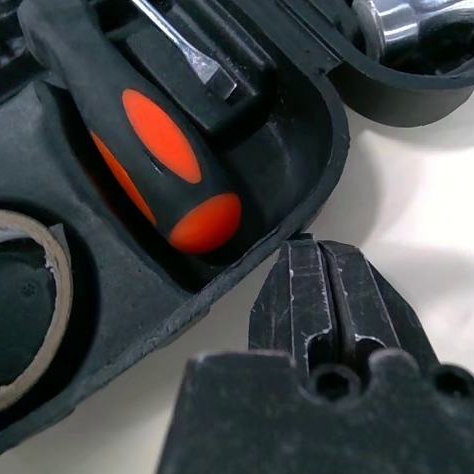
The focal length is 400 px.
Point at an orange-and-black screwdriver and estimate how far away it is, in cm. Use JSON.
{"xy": [157, 155], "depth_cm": 10.9}
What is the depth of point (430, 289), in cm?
12.4
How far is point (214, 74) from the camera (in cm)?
12.7
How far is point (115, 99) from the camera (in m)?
0.112
